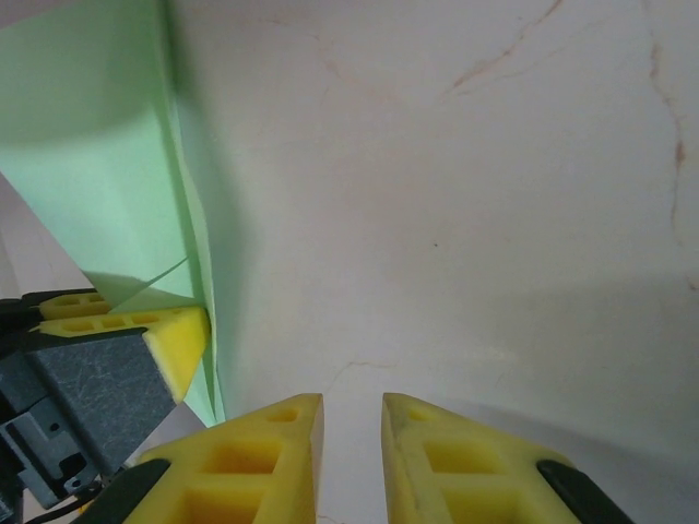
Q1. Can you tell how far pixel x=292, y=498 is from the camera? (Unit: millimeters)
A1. 56 mm

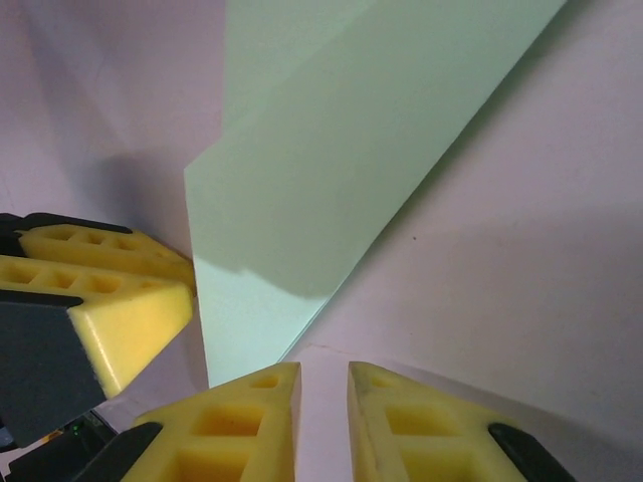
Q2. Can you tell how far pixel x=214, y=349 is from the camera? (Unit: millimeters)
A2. 140 mm

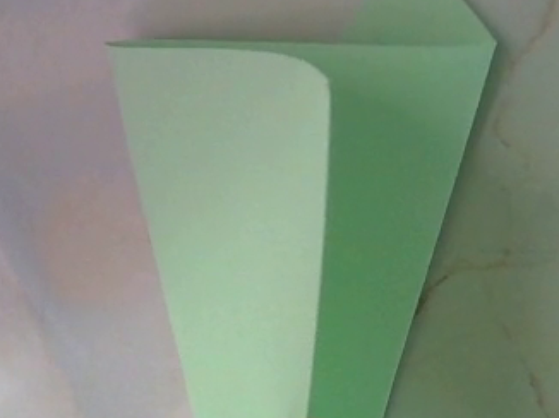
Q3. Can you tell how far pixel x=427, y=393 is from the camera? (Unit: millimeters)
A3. 107 mm

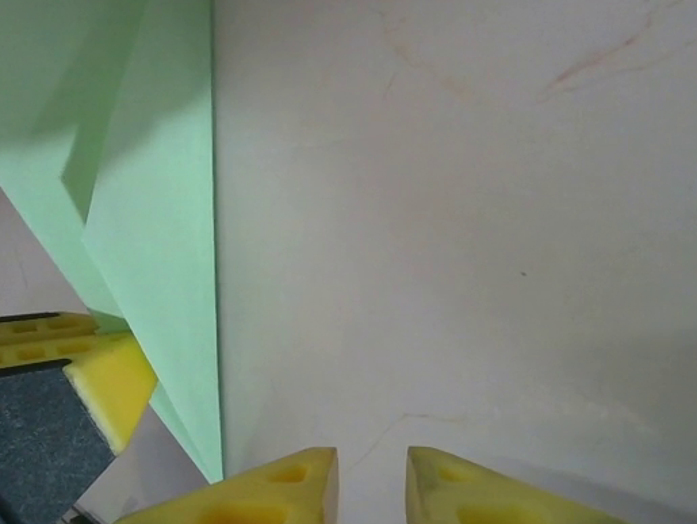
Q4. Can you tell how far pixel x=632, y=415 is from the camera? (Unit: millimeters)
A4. 97 mm

